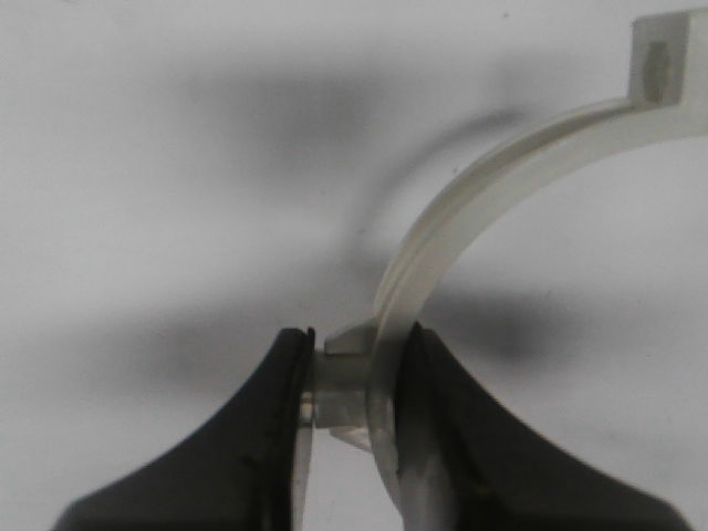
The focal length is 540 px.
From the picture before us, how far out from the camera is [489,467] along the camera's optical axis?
0.068 m

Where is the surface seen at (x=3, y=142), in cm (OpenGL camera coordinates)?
(-9.5, 2.7, -14.9)

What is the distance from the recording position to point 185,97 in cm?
15.4

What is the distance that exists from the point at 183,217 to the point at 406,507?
9.9 cm

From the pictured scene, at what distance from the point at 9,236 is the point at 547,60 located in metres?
0.165

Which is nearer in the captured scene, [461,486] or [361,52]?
[461,486]

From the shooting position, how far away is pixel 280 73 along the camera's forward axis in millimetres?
157

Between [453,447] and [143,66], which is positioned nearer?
[453,447]

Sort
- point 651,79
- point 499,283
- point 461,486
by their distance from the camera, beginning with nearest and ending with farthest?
point 461,486
point 651,79
point 499,283

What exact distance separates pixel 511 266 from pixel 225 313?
0.092 m

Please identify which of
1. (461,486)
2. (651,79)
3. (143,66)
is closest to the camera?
(461,486)

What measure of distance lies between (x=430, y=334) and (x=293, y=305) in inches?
2.43

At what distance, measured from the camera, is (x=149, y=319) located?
162 mm

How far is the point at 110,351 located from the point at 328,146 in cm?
8.9

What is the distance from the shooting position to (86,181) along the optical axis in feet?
0.504

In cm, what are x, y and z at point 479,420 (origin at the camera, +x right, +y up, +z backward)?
(1.9, -2.7, -8.2)

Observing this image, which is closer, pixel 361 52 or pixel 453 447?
pixel 453 447

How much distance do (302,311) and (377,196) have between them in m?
0.043

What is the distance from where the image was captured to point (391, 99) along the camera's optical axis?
162mm

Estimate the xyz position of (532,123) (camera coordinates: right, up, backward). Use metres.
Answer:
(0.055, 0.036, -0.169)

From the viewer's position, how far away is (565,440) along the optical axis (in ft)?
0.625

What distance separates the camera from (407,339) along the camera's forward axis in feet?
0.386

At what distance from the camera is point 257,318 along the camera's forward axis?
167mm
